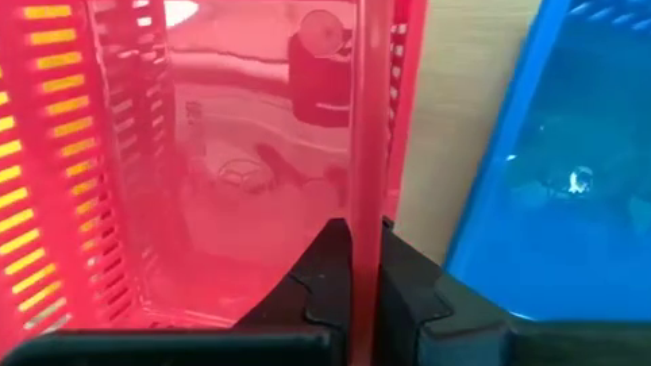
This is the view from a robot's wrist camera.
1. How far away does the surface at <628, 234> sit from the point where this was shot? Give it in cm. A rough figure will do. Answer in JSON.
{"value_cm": 19}
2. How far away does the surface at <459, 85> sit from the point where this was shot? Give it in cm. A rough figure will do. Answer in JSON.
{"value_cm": 18}
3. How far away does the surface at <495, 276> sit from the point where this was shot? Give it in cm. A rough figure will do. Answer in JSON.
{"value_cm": 20}
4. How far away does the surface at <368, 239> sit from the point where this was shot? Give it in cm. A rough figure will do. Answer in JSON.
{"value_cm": 8}
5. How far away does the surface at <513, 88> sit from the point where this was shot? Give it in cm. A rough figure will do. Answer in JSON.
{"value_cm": 12}
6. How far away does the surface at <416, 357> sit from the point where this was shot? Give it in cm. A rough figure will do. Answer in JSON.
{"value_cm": 6}
